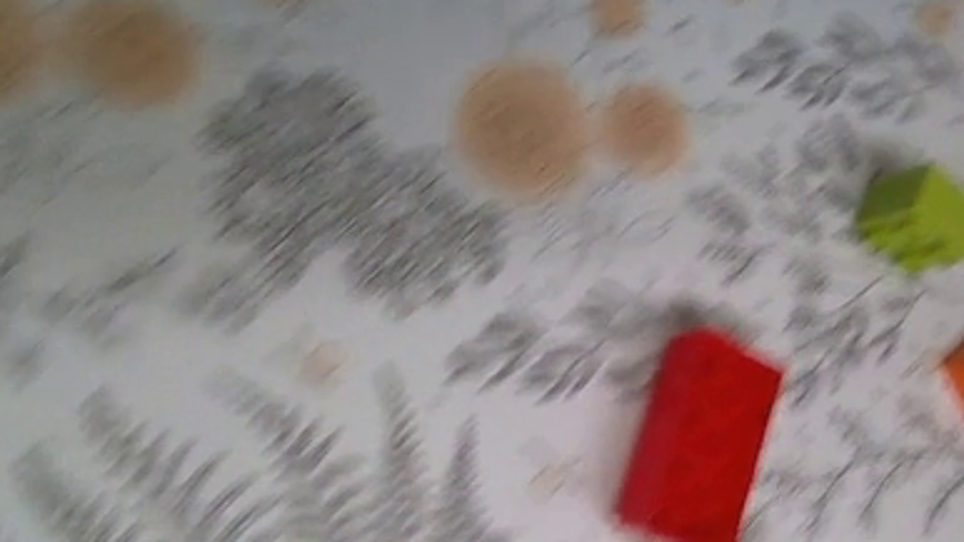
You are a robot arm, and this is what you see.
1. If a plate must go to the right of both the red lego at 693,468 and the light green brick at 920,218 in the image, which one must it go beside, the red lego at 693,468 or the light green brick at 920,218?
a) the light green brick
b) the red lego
a)
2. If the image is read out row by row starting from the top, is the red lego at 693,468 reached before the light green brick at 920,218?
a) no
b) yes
a)
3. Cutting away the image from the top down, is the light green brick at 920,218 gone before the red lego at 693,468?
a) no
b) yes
b)
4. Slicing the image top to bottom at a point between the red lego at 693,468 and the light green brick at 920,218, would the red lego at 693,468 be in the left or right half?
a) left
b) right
a)
